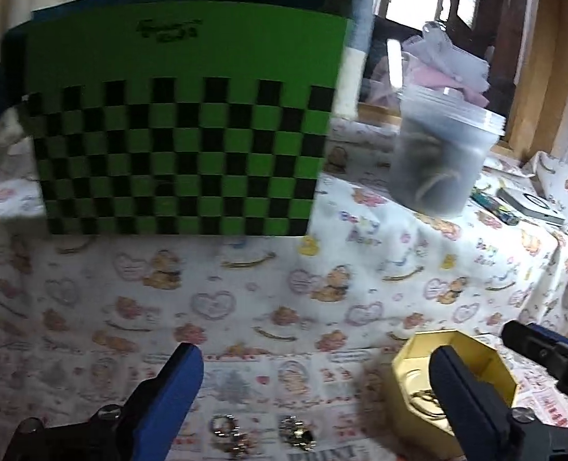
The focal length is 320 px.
(1) What is the Euclidean distance between the surface at x=464, y=166 and the surface at x=288, y=45, in inches? Digits only.
Solution: 7.0
(2) Relative to the surface at x=187, y=19, how far back does the surface at x=448, y=251 sit, in inches? Digits only.
Solution: 4.9
(3) Compute the depth of the surface at x=464, y=166 in camera coordinates. Answer in inches. Digits only.
Solution: 9.0
(4) depth from camera for the surface at x=288, y=45
Answer in inches. Digits only.
Solution: 5.3
